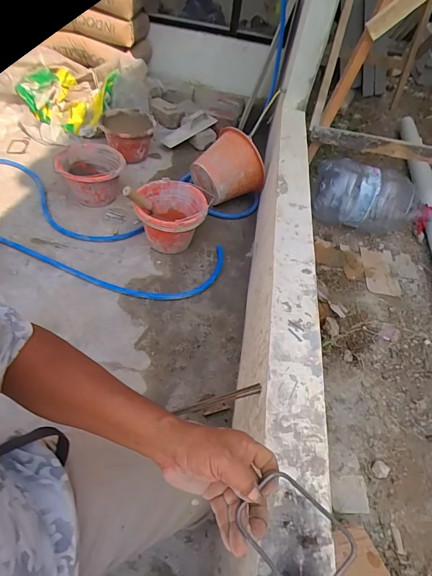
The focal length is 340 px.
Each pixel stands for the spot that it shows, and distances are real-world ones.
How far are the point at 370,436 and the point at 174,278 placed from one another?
0.73 metres

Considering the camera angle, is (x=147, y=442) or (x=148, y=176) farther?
(x=148, y=176)

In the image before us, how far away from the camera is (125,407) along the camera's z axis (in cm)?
39.9

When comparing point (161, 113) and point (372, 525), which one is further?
point (161, 113)

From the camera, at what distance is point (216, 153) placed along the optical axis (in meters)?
1.28

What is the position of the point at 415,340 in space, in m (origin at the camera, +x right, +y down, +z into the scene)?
(0.615, 0.163, 1.061)

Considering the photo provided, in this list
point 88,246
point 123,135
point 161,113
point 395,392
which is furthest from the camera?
point 161,113

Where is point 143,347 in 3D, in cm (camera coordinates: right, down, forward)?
(-21.0, 17.1, 99.4)

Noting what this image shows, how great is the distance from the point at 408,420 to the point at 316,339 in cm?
46.7

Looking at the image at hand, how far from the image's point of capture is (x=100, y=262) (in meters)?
1.19

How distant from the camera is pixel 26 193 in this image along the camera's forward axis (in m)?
1.34

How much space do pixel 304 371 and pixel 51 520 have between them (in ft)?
1.38

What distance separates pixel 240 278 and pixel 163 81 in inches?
61.24

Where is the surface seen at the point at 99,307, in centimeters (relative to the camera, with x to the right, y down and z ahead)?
(-36.1, 6.1, 106.8)

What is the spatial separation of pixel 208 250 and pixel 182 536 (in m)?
0.84

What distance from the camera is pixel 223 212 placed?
1370 millimetres

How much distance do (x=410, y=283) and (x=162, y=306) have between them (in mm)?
865

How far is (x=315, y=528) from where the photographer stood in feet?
1.45

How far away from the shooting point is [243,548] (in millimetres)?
354

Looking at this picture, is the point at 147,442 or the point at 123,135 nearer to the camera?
the point at 147,442

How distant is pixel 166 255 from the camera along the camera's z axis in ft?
4.00

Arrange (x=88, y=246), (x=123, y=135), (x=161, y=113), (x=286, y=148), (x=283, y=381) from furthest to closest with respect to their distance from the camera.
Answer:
(x=161, y=113)
(x=123, y=135)
(x=88, y=246)
(x=286, y=148)
(x=283, y=381)

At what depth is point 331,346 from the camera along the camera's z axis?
102.1 cm
